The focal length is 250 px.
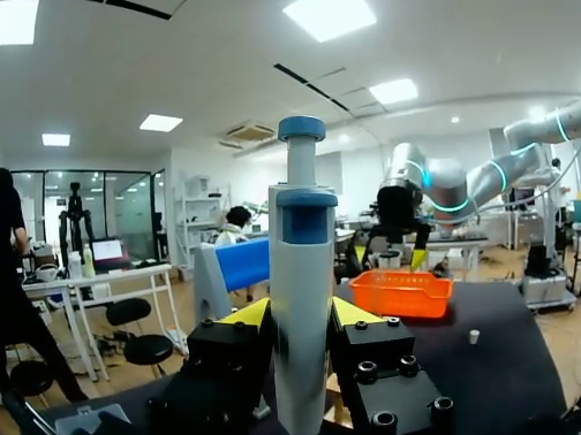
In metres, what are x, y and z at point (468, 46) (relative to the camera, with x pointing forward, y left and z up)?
(1.561, -1.854, 1.781)

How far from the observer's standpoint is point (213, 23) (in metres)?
1.47

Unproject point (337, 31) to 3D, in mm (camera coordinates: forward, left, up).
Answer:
(1620, -387, 1589)

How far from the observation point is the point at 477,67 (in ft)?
6.15

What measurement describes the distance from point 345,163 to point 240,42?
432.5 centimetres

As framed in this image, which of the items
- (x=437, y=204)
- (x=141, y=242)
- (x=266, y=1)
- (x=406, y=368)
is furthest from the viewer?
(x=141, y=242)

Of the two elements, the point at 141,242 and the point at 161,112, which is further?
the point at 141,242

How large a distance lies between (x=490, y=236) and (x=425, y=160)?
16.154 feet

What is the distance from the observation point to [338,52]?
204.1 centimetres

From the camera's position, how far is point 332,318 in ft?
0.29

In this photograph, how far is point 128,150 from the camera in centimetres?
417.8

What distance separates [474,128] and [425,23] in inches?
136.98

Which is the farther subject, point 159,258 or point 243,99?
point 159,258

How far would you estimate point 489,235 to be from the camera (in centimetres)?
375.6

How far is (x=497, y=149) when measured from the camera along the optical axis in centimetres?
359.0

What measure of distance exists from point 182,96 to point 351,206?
433.7 centimetres

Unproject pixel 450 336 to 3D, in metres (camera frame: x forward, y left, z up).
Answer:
(0.424, -0.361, -0.279)

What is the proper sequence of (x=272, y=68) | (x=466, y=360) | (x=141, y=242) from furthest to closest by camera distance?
(x=141, y=242) > (x=272, y=68) > (x=466, y=360)

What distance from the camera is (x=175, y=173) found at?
453.1 centimetres

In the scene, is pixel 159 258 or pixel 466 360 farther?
pixel 159 258

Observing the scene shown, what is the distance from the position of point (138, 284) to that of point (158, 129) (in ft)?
8.31

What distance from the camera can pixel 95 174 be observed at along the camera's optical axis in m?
4.17

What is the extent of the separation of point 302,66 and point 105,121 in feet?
9.86
